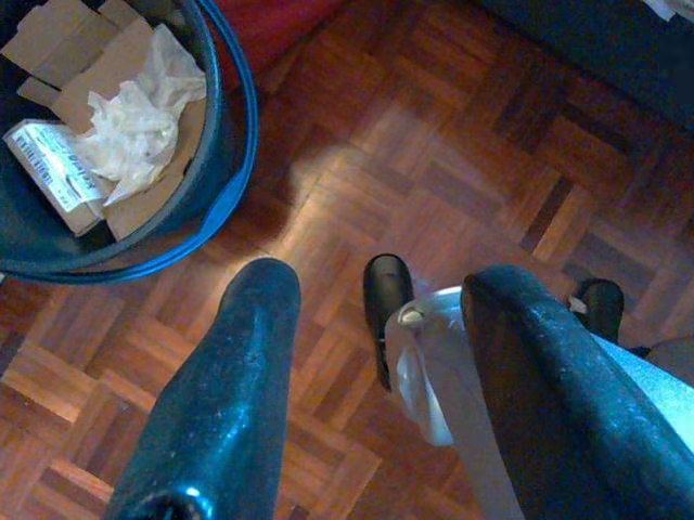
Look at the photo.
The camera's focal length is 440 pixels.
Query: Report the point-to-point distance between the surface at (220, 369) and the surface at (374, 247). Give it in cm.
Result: 58.1 centimetres
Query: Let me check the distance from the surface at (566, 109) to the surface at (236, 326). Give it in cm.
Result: 70.5 centimetres
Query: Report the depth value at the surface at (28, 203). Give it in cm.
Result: 48.2 centimetres
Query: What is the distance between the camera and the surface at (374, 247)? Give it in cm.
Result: 63.8 centimetres
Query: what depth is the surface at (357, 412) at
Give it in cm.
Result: 63.6 centimetres
